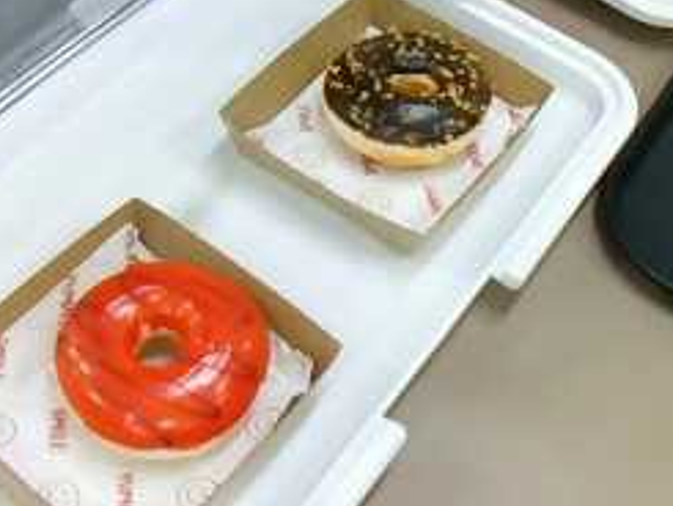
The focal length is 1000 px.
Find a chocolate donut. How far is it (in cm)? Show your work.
Position in the image: (405, 92)
Edge pixels: (325, 99), (490, 99)
Apparent size = 490 − 325 = 165 px
Physical size ≈ 9.2 cm
Distance = focal length × physical size / apparent size = 1000 × 9.2 / 165 = 55.8 cm
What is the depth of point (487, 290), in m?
0.512
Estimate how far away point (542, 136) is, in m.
0.563
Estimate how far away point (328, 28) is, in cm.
57.0
